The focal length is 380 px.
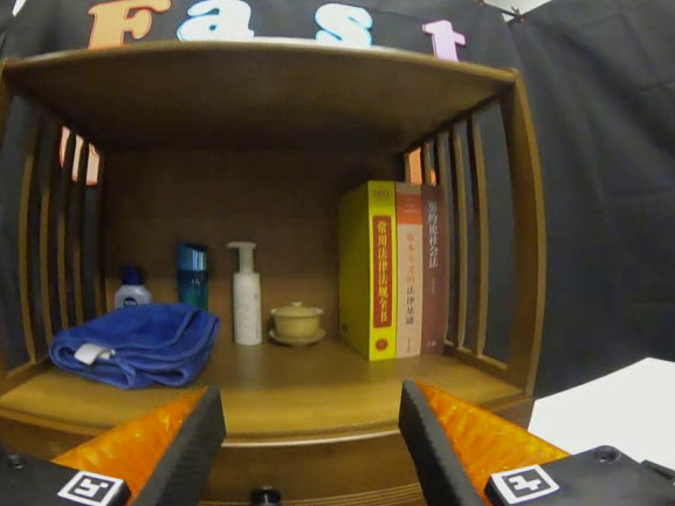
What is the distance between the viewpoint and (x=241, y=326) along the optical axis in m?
0.608

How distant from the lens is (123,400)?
0.317m

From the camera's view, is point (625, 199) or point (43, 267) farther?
point (625, 199)

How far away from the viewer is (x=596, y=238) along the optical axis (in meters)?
1.228

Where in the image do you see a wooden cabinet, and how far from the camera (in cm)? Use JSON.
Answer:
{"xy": [257, 109], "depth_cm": 47.9}

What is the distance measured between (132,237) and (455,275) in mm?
540

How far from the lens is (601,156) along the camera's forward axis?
1.193 meters

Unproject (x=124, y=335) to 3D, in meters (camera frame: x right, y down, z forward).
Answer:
(-0.243, 0.112, 0.383)

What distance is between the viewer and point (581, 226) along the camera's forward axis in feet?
4.207

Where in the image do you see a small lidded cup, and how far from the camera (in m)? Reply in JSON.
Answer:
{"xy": [296, 323], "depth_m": 0.581}

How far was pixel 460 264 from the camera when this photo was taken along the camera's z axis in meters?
0.498

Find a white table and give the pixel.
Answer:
[631,414]

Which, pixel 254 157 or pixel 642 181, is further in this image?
pixel 642 181

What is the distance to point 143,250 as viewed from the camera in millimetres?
618

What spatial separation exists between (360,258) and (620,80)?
1.449m

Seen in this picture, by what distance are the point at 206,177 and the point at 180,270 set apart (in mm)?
200

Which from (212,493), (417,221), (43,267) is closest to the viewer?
(212,493)

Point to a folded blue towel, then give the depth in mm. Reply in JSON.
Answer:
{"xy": [135, 346], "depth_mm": 371}

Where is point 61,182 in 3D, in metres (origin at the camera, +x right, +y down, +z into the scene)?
(-0.392, -0.112, 0.435)

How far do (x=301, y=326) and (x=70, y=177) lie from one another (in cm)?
44.3

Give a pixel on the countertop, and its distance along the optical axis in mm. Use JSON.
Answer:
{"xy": [304, 390], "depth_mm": 394}

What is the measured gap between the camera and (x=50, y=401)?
0.897 feet
